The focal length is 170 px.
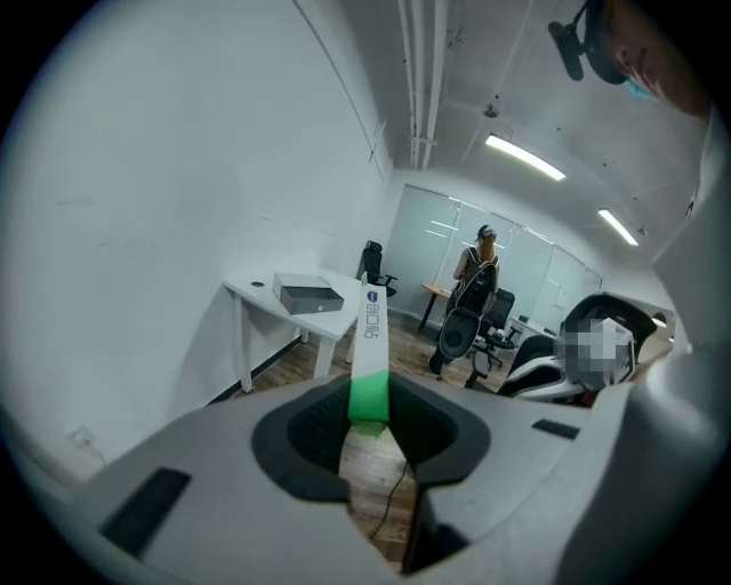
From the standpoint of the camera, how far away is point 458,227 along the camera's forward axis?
8.610 ft

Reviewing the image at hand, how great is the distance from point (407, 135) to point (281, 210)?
2.961m

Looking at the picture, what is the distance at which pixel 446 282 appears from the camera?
283.8 cm

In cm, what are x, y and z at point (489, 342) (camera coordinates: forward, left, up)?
(194.0, -160.6, -67.1)

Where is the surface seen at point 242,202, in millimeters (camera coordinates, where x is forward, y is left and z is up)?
(553, 498, 355)

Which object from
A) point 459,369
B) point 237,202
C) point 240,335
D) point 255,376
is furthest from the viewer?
point 459,369

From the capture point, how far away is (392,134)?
1.906m

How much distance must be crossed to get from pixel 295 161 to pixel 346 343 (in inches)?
60.73

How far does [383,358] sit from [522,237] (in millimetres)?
3693

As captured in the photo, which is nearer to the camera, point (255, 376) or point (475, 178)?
point (255, 376)

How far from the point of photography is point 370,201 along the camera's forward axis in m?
2.087

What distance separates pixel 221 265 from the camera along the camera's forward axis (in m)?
0.559

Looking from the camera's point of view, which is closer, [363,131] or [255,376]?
[255,376]

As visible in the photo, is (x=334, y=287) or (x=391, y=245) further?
(x=391, y=245)

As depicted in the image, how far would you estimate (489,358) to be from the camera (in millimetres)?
2017

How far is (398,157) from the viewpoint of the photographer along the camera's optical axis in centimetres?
257.7

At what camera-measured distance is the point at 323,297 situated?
28.76 inches

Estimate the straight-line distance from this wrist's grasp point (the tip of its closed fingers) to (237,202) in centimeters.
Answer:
77.2

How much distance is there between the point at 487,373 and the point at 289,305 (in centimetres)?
87.5

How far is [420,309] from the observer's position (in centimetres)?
300.8

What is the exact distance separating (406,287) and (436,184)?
74.36 inches

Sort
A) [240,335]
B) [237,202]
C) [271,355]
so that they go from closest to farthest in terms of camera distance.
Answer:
[237,202] < [240,335] < [271,355]

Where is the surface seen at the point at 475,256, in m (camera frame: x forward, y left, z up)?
(1.427, -1.005, 0.324)

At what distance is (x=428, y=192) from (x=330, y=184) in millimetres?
2205

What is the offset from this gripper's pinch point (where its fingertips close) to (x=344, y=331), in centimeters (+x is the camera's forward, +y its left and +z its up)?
(43.3, 8.2, -7.8)

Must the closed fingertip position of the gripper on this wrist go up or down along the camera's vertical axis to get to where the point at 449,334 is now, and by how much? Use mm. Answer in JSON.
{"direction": "down", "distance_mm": 338}

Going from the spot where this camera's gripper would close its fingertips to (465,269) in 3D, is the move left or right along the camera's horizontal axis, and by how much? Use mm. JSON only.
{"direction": "right", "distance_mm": 933}
